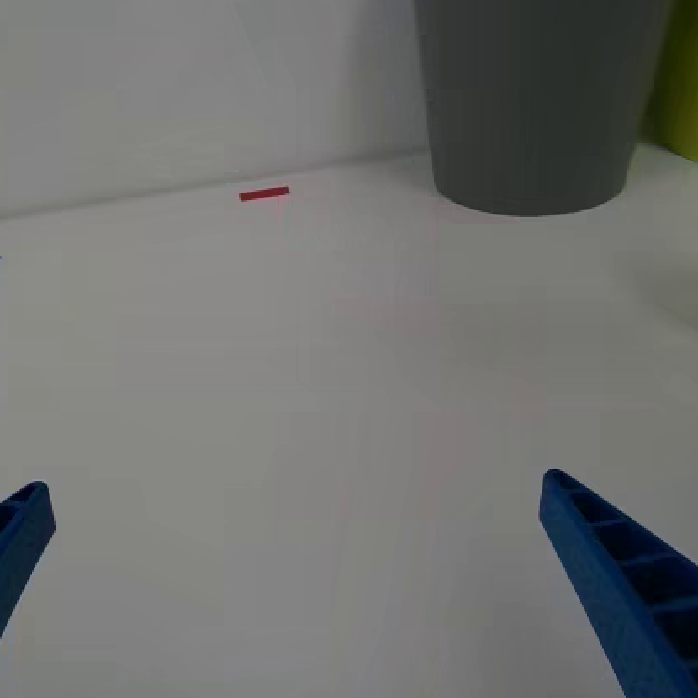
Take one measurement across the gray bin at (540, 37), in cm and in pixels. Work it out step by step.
Physical size ≈ 16.2 cm
Edges: (422, 55), (663, 28)
Size in pixels = √((663 − 422)² + (55 − 28)²) = 243 px
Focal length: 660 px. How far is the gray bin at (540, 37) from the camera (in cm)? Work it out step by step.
Distance from the camera = focal length × physical size ÷ size in pixels = 660 × 16.2 ÷ 243 = 44.0 cm
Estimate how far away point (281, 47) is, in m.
0.570
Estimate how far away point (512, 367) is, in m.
0.358
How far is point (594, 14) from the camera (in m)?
0.413
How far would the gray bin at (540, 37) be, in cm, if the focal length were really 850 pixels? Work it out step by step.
Distance from the camera = focal length × physical size ÷ size in pixels = 850 × 16.2 ÷ 243 = 56.7 cm
